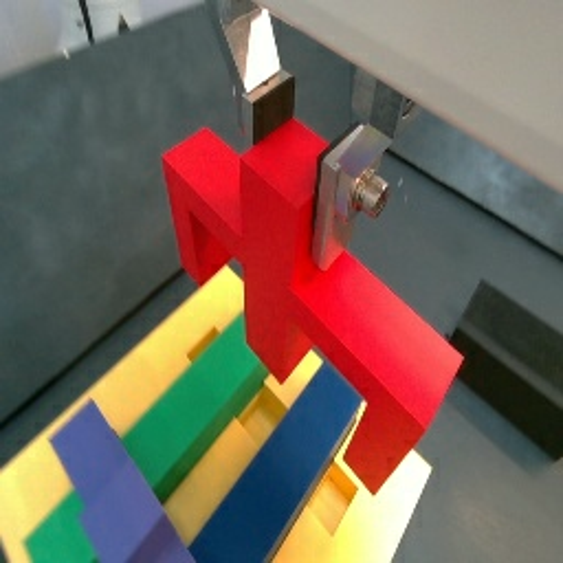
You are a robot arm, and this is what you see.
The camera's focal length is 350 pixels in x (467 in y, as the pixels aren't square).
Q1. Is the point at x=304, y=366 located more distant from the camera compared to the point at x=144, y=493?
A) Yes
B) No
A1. A)

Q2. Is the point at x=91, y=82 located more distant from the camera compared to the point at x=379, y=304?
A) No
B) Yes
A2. B)

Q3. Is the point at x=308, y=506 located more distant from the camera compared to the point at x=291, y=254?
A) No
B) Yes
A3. B)

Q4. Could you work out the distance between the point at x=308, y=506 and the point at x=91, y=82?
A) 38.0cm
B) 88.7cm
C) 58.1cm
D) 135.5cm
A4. A)

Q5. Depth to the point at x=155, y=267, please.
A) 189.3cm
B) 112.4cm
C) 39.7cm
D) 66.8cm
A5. C)

